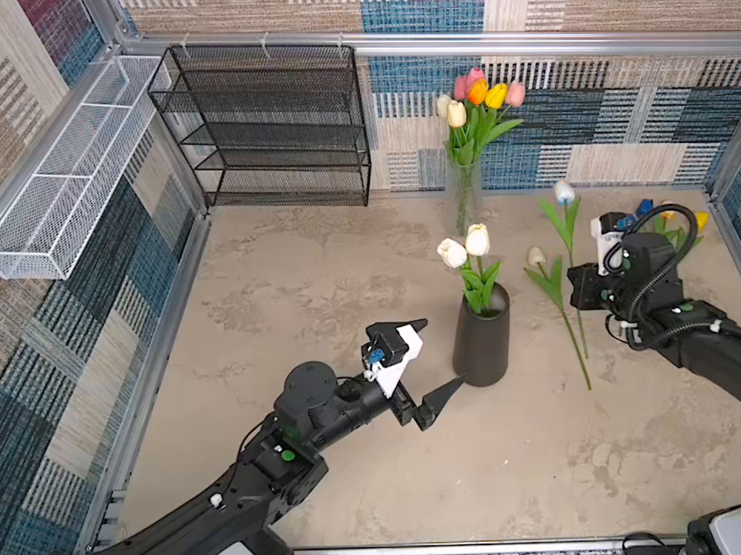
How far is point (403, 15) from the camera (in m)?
0.953
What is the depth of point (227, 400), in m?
0.935
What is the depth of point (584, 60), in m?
1.048
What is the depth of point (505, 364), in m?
0.958
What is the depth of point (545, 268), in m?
1.102
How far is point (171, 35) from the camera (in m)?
0.948
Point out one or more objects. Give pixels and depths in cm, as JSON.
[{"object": "tulip bunch yellow orange pink", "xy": [483, 124], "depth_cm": 99.0}, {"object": "dark cylindrical vase", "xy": [482, 342], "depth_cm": 88.4}, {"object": "clear glass vase", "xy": [466, 181], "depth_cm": 106.7}, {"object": "black wire shelf rack", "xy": [258, 126], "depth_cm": 112.4}, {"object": "aluminium frame crossbar", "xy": [337, 44], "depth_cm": 93.9}, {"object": "white wire mesh basket", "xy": [46, 227], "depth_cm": 71.8}]
